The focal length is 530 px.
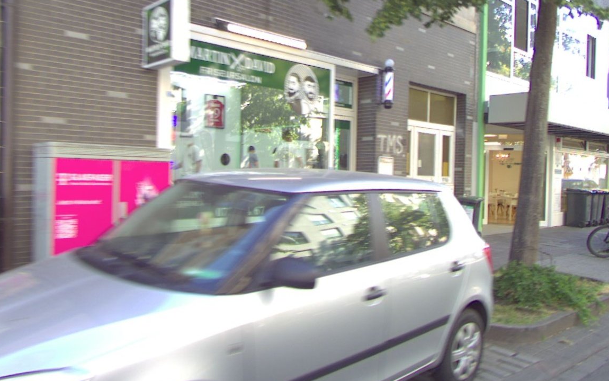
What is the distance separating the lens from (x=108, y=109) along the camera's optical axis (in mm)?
6030

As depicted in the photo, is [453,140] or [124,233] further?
[453,140]

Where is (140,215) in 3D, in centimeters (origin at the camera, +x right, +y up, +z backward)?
(-100, -15, -313)

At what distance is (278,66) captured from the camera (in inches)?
311

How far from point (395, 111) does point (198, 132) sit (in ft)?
16.7

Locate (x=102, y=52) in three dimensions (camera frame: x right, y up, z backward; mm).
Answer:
(-2370, 1554, -5964)

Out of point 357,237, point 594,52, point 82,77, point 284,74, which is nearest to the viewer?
point 357,237

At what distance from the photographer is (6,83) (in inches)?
203

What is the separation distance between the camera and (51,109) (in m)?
5.58

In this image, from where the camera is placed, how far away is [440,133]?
38.7 feet

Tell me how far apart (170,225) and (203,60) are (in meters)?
4.56

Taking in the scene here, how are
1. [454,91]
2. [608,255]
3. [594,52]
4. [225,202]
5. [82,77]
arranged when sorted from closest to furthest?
[225,202] < [82,77] < [608,255] < [454,91] < [594,52]

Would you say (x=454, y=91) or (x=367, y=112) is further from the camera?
(x=454, y=91)

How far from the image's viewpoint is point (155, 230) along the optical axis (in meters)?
2.80

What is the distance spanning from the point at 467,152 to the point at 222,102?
5963 millimetres

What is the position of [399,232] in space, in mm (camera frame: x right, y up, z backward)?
(672, -294, -3871)

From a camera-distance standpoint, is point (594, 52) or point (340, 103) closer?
point (340, 103)

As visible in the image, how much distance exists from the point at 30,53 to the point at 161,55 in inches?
57.1

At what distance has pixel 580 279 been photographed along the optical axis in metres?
7.67

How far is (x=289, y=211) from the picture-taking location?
271cm

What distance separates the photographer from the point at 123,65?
6.15 meters

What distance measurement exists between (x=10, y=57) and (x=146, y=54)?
5.22 ft

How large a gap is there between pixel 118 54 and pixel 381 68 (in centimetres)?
514
